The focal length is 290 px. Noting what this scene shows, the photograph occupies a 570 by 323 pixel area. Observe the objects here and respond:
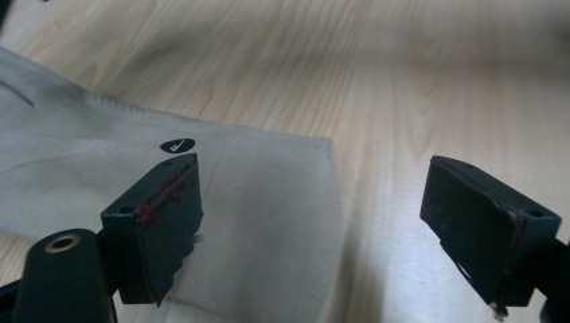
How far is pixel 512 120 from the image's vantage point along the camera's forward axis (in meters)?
0.162

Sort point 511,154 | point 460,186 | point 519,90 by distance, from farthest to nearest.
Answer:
point 519,90, point 511,154, point 460,186

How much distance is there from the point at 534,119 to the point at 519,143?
0.071 feet

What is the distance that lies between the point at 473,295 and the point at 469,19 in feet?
0.628

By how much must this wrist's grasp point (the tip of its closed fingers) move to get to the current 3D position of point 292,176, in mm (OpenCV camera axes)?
(-6, 1, 29)

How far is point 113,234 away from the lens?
64mm

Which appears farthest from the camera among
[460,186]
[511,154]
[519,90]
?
[519,90]

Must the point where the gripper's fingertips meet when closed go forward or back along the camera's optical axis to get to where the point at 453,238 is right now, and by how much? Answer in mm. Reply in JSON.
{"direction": "back", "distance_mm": 29}

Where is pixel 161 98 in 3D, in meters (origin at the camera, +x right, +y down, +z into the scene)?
(-0.077, -0.039, 0.184)

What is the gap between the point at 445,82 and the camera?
0.590 feet

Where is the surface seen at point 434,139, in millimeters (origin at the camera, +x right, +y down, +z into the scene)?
(83, -12, 159)

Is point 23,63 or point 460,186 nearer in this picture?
point 460,186

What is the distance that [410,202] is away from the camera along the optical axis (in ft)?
0.461

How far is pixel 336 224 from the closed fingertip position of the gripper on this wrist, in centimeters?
3.6

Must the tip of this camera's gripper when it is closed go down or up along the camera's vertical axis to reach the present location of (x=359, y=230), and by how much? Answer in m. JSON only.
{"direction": "down", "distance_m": 0.026}

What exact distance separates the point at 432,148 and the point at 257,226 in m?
0.103

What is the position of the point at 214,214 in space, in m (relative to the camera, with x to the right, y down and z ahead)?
(-0.030, 0.023, 0.127)

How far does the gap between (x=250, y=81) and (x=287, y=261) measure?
4.73 inches

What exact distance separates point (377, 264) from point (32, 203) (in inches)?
6.46

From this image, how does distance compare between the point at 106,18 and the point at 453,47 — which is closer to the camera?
the point at 453,47

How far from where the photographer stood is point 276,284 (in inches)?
4.19

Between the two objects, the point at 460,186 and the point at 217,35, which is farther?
the point at 217,35

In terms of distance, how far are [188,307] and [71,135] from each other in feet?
0.427

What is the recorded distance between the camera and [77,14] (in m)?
0.241

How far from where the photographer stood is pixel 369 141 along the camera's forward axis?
0.525 feet

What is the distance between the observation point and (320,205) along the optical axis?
139 mm

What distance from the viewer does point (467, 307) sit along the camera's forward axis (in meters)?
0.116
